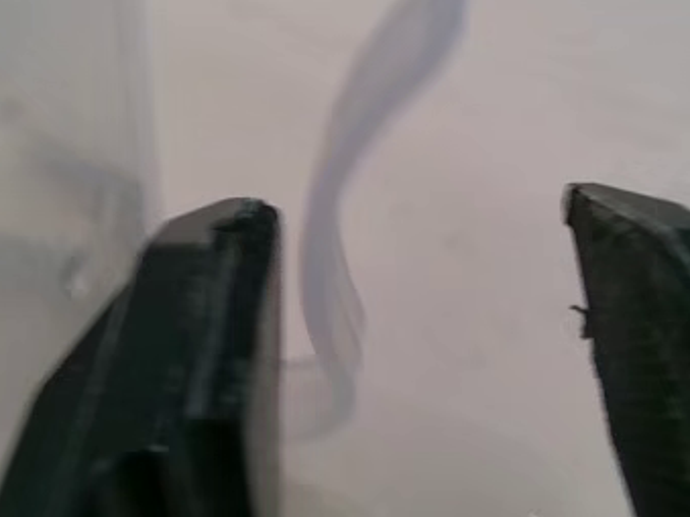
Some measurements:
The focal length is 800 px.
Q1. Give me the depth of the point at 261,509. (Unit: cm) Just the number.
A1. 6.7

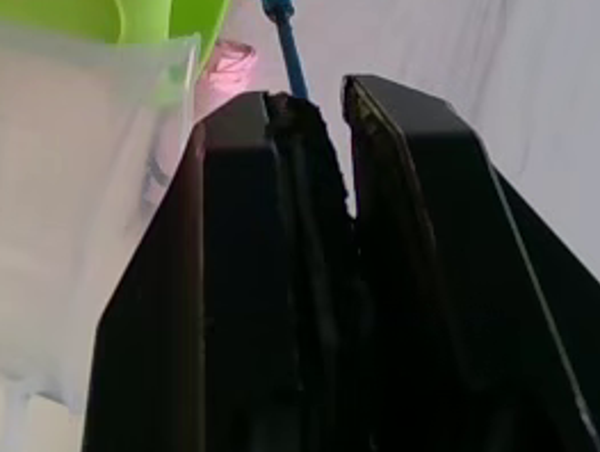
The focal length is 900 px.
Q2. Give me the depth of the point at 507,30. (Unit: cm) Just the number.
A2. 71.8

